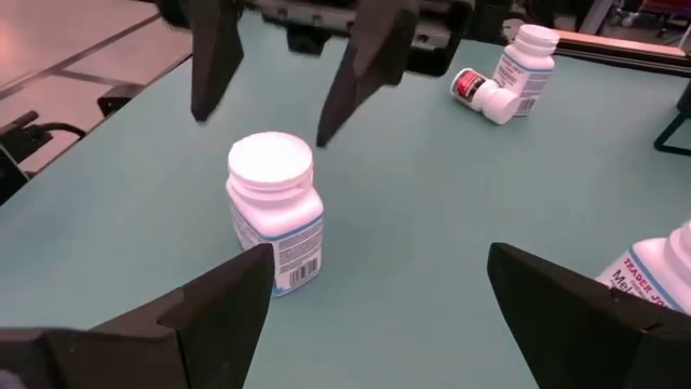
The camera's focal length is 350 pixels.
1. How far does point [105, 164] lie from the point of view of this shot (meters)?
Close to 0.26 m.
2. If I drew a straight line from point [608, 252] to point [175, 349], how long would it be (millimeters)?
Estimated: 296 mm.
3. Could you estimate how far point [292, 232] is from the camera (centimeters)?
Estimated at 17 cm.
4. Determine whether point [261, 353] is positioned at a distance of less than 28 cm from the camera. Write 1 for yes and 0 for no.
1
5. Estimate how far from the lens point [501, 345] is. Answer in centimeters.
The depth is 20 cm.
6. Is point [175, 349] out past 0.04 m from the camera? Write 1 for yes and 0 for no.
1
